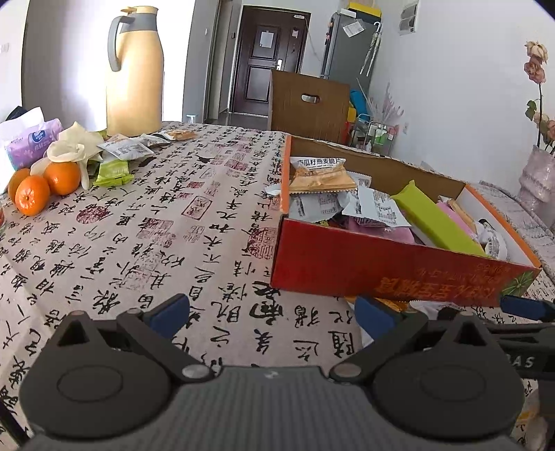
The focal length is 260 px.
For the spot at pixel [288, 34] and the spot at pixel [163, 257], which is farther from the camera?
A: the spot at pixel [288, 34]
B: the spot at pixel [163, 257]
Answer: A: the spot at pixel [288, 34]
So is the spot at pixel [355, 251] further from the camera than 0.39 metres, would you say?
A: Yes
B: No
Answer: B: No
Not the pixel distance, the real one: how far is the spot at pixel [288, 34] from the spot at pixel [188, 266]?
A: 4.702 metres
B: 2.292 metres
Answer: A: 4.702 metres
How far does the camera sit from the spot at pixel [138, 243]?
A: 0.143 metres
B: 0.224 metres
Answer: B: 0.224 metres
